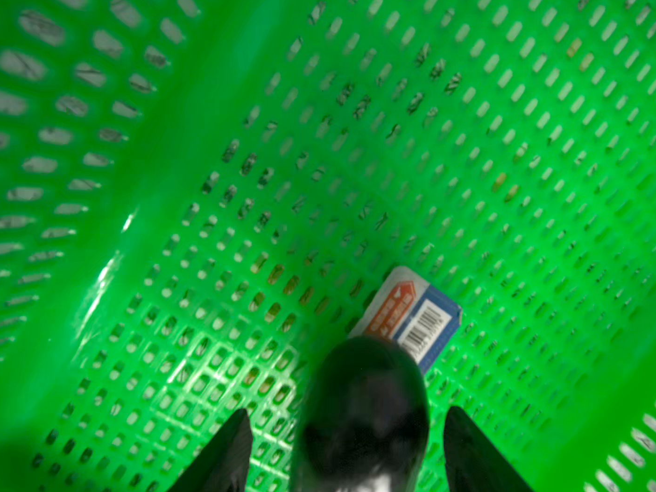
Which has the larger distance to the camera, the spot at pixel (263, 469) or the spot at pixel (287, 97)? spot at pixel (263, 469)
Which has the larger distance to the camera, the spot at pixel (391, 489) or the spot at pixel (475, 254)? spot at pixel (475, 254)
Checking: how far is the spot at pixel (299, 432) from my camera right now (inches)? 3.8
